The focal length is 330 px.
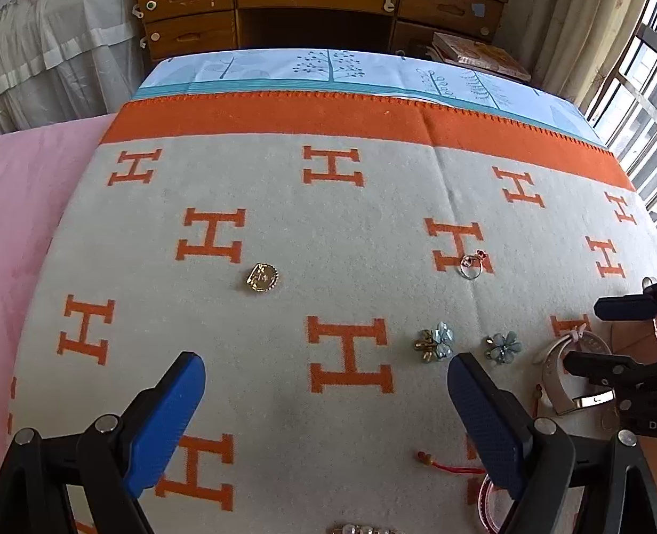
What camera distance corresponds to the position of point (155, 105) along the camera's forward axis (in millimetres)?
291

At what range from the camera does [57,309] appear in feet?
0.573

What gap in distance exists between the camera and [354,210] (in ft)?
0.753

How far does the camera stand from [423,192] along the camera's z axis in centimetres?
24.4

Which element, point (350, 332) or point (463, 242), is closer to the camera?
point (350, 332)

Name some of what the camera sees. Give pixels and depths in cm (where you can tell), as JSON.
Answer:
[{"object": "red stone", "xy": [472, 265], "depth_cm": 21.4}, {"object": "white watch", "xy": [565, 376]}, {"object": "red bracelet", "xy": [482, 501]}, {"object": "gold brooch", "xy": [262, 277], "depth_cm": 19.7}]

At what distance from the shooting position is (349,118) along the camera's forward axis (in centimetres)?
28.5

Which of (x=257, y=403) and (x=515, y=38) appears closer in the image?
(x=257, y=403)

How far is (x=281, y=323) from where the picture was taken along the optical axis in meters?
0.186

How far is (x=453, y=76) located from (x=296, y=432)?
44.2 centimetres

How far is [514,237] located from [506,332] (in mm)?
83

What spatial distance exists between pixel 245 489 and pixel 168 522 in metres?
0.052

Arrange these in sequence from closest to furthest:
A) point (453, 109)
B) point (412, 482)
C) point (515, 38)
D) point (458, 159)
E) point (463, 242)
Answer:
point (412, 482) < point (463, 242) < point (458, 159) < point (453, 109) < point (515, 38)

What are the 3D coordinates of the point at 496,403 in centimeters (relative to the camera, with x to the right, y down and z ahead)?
(4.9, 3.9, 8.0)

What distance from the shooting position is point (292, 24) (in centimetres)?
90.2

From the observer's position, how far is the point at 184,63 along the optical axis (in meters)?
0.346

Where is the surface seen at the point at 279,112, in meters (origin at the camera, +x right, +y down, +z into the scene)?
(-0.046, -0.146, 0.284)

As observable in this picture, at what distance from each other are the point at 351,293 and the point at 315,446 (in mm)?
92
